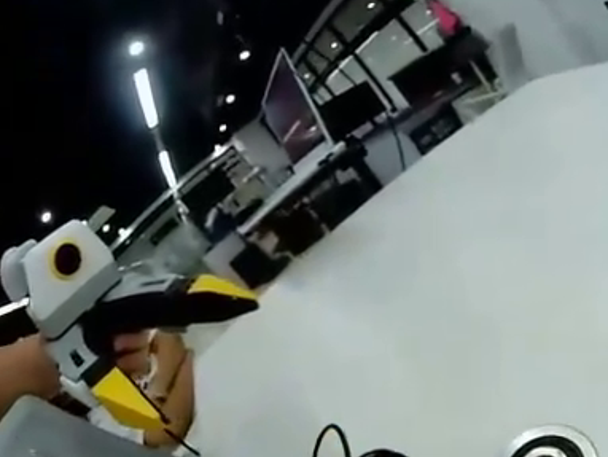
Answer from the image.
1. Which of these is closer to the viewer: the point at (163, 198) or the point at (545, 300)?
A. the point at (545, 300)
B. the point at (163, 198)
A
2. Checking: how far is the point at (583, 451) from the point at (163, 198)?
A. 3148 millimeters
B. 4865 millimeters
B
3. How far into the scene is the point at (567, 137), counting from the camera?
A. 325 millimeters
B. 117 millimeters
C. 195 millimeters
A
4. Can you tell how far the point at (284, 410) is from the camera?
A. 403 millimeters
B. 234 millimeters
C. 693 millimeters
B
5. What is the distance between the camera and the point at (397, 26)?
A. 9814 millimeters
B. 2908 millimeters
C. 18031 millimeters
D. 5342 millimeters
B
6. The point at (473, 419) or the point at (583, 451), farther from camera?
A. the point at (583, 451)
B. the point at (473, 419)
B
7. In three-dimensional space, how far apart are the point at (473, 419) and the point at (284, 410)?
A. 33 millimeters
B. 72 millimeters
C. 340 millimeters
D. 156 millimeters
D
